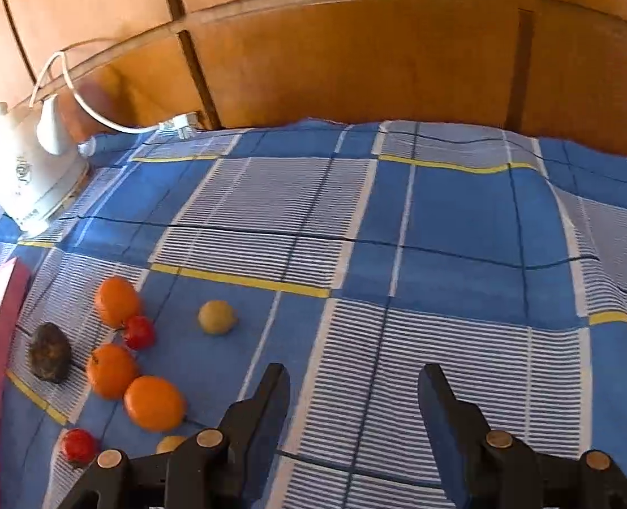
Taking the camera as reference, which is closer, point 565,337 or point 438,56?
point 565,337

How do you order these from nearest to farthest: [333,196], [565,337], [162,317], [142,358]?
[565,337], [142,358], [162,317], [333,196]

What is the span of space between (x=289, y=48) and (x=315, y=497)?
0.412 m

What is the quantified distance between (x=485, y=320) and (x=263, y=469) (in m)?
0.174

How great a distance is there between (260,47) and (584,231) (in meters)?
0.384

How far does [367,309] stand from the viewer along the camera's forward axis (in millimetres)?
221

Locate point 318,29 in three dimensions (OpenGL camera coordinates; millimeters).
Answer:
(-2, 245, -321)

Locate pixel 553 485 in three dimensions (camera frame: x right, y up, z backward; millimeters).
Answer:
(55, -54, -53)

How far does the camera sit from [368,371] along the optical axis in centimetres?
19.3

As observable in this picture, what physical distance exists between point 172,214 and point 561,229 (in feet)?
1.134

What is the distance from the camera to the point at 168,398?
0.181m

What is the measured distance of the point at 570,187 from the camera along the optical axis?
0.257 m

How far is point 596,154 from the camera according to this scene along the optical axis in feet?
0.934

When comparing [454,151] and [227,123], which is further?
[227,123]

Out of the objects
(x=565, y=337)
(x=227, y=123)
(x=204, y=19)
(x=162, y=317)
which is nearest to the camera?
(x=565, y=337)

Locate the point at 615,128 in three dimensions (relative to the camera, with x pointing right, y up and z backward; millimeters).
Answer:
(347, 160, -273)

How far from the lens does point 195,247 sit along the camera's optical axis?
0.290m

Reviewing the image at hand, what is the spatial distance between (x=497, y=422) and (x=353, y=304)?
0.118 m

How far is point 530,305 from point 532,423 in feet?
0.268

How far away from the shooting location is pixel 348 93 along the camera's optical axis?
0.373 metres

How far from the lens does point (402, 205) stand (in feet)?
0.905

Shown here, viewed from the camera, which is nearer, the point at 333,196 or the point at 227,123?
the point at 333,196

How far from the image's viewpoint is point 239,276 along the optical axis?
10.25 inches
